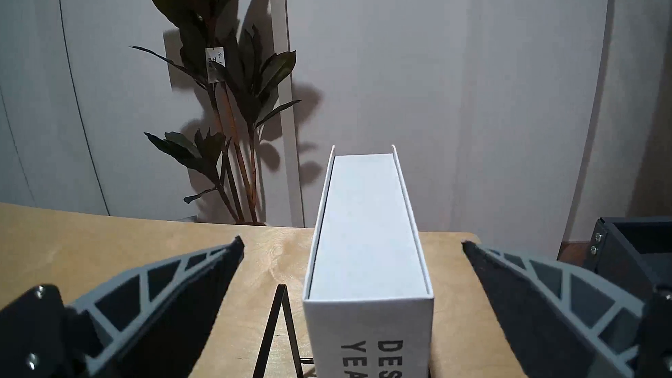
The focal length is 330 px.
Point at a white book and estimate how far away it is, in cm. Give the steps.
Location: (368, 292)
Edge pixels: (305, 322), (432, 322)
Apparent span = 432 - 305 = 127 px
Actual span ~ 4.5 cm
Distance = focal length * actual span / apparent span = 330 * 4.5 / 127 = 11.7 cm
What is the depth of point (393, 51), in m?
1.447
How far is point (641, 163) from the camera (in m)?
1.495
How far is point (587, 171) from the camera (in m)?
1.539
